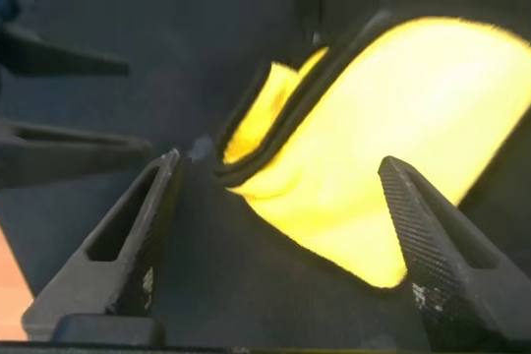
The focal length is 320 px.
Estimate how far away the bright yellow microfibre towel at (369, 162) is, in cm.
17.9
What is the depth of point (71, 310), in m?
0.064
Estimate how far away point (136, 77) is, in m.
0.321
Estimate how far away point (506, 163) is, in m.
0.198
